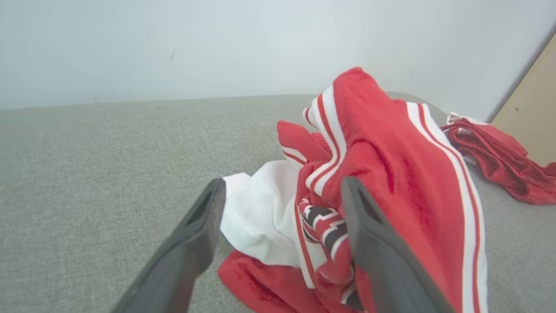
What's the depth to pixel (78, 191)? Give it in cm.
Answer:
Pixel (78, 191) has a depth from the camera of 20.7 cm.
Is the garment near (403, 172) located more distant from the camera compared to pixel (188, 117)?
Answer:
no
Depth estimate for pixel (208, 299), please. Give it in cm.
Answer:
The estimated depth of pixel (208, 299) from the camera is 16.7 cm.
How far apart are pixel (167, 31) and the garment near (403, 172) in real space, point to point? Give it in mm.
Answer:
The garment near (403, 172) lies at a distance from pixel (167, 31) of about 453 mm.
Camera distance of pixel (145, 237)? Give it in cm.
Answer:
Relative to the camera, pixel (145, 237) sits at a depth of 18.9 cm.
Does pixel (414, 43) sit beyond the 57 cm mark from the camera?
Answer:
yes
